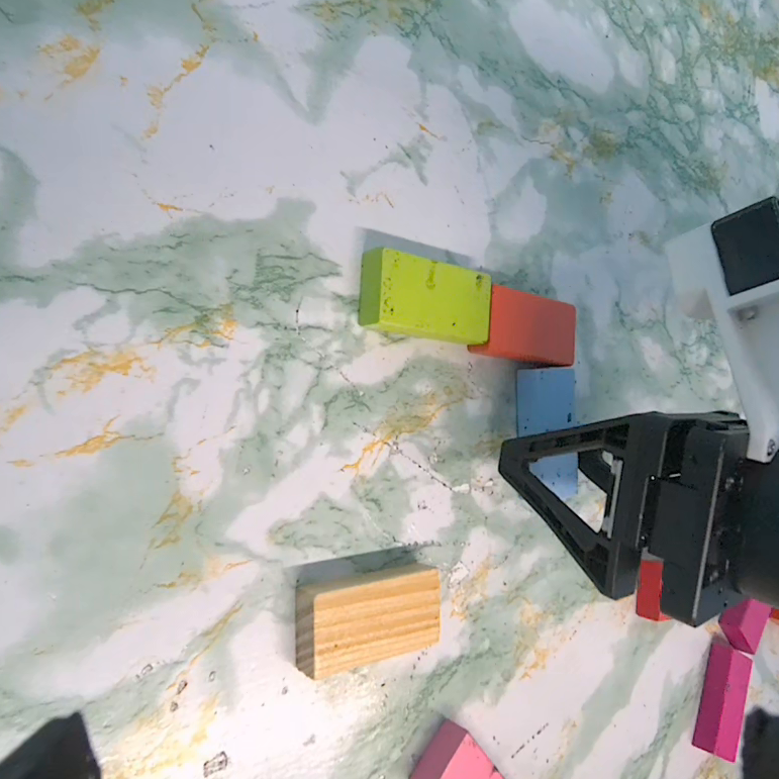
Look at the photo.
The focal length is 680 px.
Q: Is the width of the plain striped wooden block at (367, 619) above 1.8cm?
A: yes
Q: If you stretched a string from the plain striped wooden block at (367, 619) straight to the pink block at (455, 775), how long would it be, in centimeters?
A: 8.1
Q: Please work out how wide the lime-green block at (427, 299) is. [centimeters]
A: 3.0
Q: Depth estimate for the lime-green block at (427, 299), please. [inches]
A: 11.2
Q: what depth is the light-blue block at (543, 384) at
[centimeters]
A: 32.7
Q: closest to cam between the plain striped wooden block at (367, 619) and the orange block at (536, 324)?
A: plain striped wooden block
